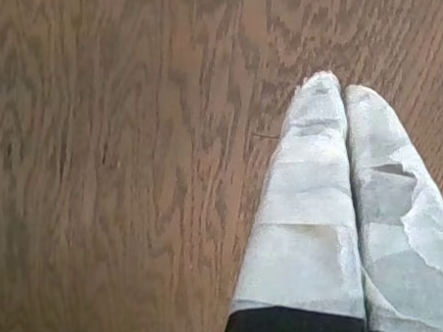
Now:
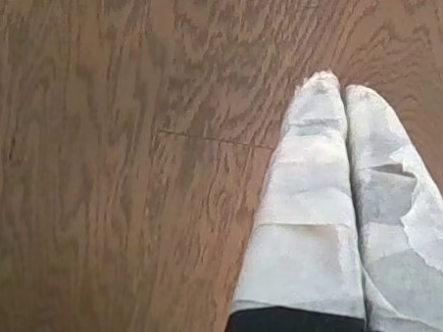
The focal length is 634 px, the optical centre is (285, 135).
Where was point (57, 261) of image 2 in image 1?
[152, 267]
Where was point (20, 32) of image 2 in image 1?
[111, 37]
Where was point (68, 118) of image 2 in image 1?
[161, 122]
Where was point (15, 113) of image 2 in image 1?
[107, 118]
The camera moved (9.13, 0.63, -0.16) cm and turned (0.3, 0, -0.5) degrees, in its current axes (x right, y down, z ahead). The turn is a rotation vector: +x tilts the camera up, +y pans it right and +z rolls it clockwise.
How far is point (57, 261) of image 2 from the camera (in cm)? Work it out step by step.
Same point in image 1: (152, 267)
Lens distortion: small
Corrected for the turn = (152, 267) rotated by (-0.3, 0, 0.5) degrees = (151, 269)
Parallax in x = 151 − 57 = 94 px
Pixels from centre = 151 − 285 = -134 px
Depth = (focal length × move right − pixels from centre × move ahead) ÷ parallax = (634 × 9.13 − (-134) × (-0.16)) ÷ 94 = (5788.42 − 21.44) ÷ 94 = 5766.98 ÷ 94 = 61.4 cm
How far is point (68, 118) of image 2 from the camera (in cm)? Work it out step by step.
Same point in image 1: (161, 122)
Lens distortion: small
Corrected for the turn = (161, 122) rotated by (-0.3, 0, 0.5) degrees = (161, 124)
Parallax in x = 161 − 68 = 93 px
Pixels from centre = 161 − 285 = -124 px
Depth = (focal length × move right − pixels from centre × move ahead) ÷ parallax = (634 × 9.13 − (-124) × (-0.16)) ÷ 93 = (5788.42 − 19.84) ÷ 93 = 5768.58 ÷ 93 = 62.0 cm
